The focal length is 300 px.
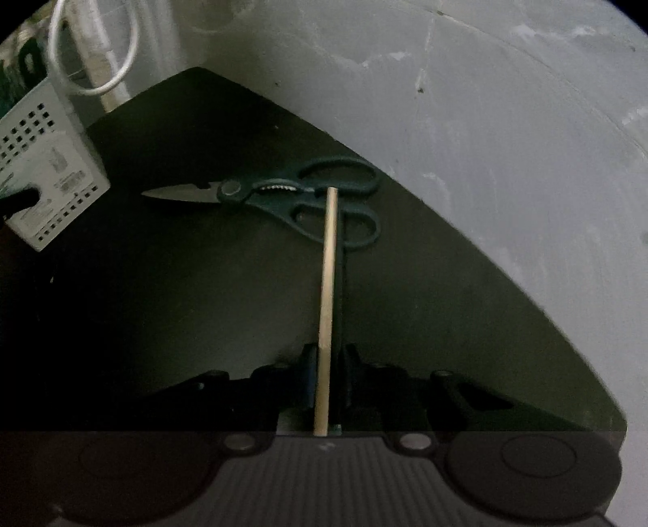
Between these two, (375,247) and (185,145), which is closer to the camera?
(375,247)

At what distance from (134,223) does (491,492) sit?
26.7cm

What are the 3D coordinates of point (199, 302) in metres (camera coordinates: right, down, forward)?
(-0.085, 0.016, 0.185)

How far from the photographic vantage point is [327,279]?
184 millimetres

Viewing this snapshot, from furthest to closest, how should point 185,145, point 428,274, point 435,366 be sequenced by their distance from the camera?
1. point 185,145
2. point 428,274
3. point 435,366

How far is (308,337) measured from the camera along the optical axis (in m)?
0.181

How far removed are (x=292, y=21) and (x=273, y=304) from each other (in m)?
0.227

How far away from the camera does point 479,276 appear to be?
0.205m

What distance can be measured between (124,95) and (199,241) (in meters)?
0.575

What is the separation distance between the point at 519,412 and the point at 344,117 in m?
0.237

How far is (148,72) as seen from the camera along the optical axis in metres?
0.446

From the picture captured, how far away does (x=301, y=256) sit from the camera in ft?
0.667

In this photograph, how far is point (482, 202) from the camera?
183mm

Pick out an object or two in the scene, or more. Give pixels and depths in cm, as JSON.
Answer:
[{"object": "dark mat", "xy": [182, 304], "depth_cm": 18.3}, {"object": "kitchen scissors", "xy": [284, 198], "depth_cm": 21.3}, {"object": "pale wooden chopstick", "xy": [327, 283], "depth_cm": 18.3}]

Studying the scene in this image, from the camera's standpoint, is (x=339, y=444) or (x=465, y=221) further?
(x=465, y=221)

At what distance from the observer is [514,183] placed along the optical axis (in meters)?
0.153

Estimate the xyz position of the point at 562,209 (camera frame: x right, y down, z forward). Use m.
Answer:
(0.139, -0.041, 0.135)

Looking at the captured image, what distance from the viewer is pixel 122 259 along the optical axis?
0.193 m
